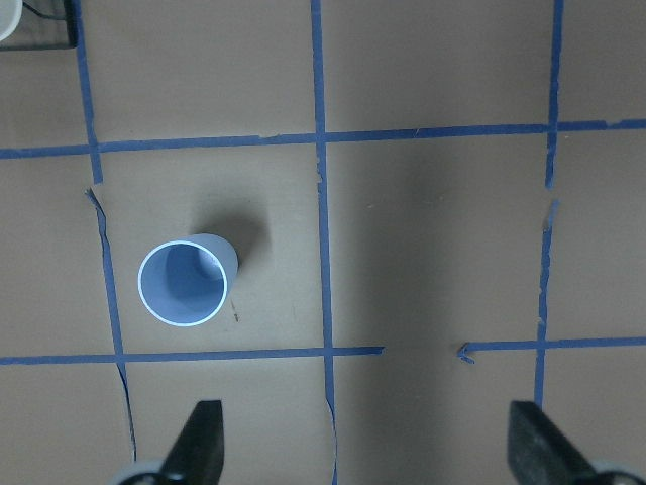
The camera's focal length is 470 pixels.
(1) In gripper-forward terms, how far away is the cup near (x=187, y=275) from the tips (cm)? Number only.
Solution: 34.6
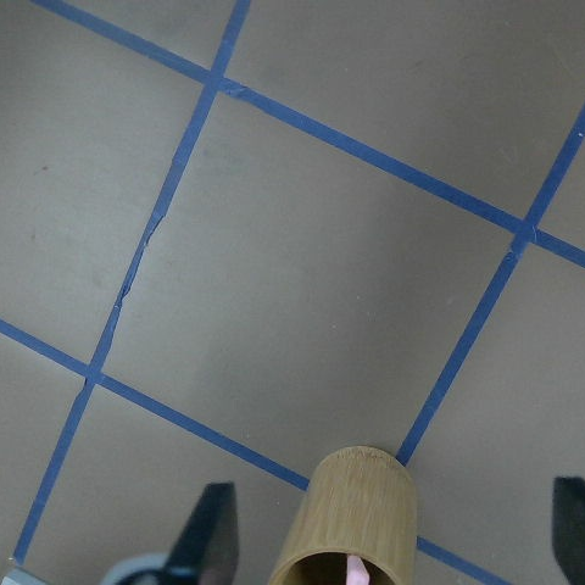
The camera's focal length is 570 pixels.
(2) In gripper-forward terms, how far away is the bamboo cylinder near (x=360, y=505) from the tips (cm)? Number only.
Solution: 16.8
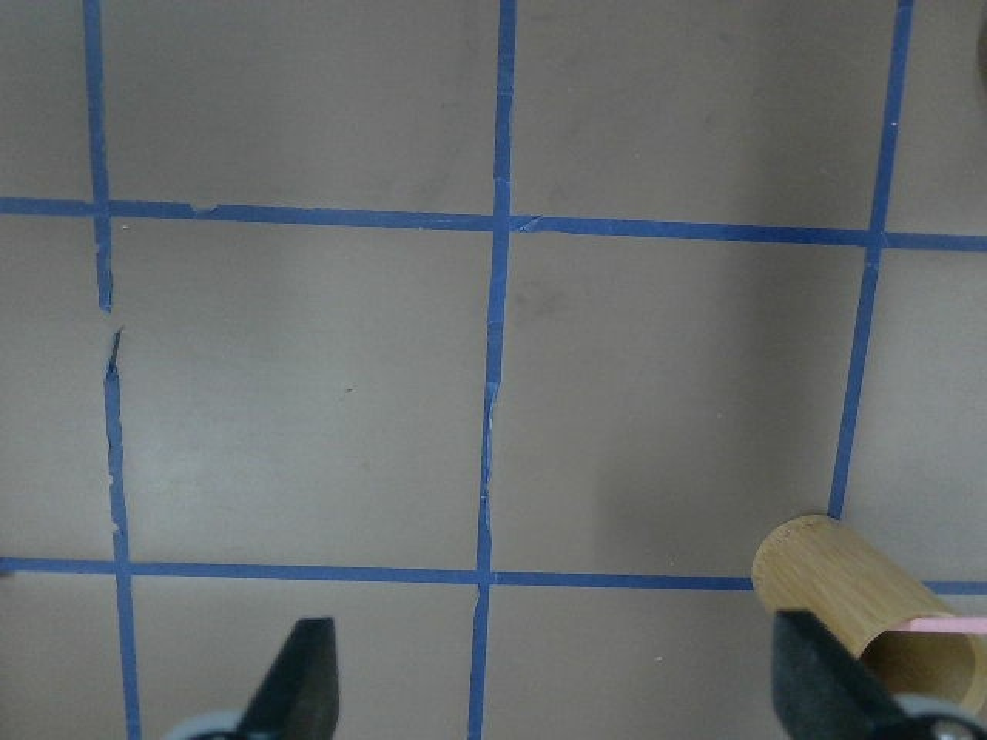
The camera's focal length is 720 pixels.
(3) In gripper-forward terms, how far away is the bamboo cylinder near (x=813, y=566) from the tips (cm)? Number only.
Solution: 26.9
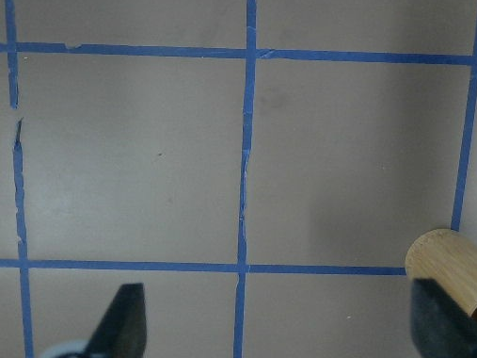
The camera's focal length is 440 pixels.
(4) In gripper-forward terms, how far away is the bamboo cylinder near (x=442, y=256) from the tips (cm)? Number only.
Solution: 27.5
